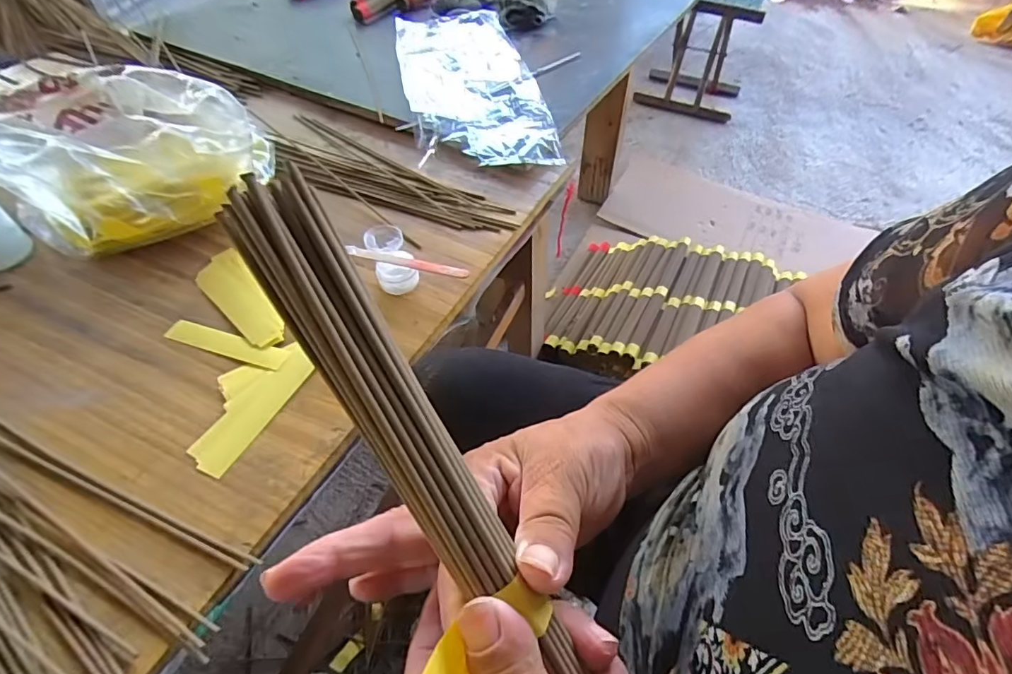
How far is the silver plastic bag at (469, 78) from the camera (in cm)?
69.3
